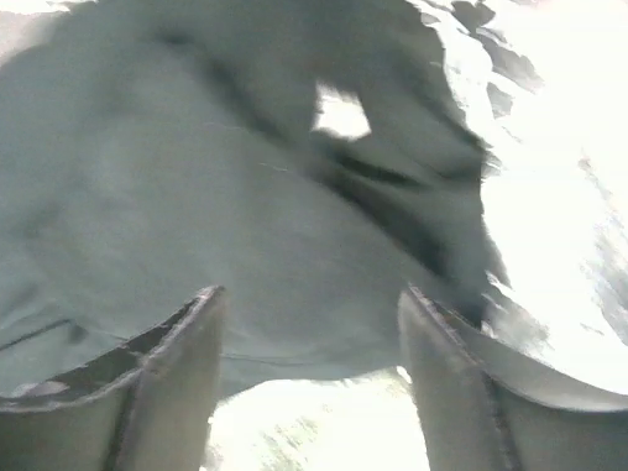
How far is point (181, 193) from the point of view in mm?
278

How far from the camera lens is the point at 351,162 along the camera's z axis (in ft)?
0.825

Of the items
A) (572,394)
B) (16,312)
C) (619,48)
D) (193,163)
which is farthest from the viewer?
(16,312)

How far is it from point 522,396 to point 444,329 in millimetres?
39

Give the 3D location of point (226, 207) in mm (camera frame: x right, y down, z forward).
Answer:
(-50, -16, 276)

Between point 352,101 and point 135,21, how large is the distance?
0.381 ft

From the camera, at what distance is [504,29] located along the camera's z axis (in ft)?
0.702

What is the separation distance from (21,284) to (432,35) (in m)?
0.302

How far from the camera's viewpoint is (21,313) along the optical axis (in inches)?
13.36

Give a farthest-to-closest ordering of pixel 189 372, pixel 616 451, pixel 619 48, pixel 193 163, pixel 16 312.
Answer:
pixel 16 312 → pixel 193 163 → pixel 619 48 → pixel 189 372 → pixel 616 451

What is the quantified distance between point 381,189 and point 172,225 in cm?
12.5

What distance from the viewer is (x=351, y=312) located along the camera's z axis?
292 millimetres

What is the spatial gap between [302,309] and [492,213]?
0.124m

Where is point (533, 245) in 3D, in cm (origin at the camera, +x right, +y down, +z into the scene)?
(11.6, 0.5, 25.4)

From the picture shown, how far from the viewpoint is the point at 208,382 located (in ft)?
0.409

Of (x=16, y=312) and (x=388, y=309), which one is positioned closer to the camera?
(x=388, y=309)

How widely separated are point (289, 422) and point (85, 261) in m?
0.175

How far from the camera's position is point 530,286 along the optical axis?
26.4 cm

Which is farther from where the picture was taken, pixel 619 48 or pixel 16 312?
pixel 16 312

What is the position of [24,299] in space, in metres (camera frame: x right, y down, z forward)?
(-0.201, 0.044, 0.334)

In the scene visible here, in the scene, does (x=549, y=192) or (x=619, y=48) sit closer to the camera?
(x=619, y=48)

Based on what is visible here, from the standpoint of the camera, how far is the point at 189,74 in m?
0.247

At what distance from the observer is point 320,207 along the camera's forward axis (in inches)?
10.46
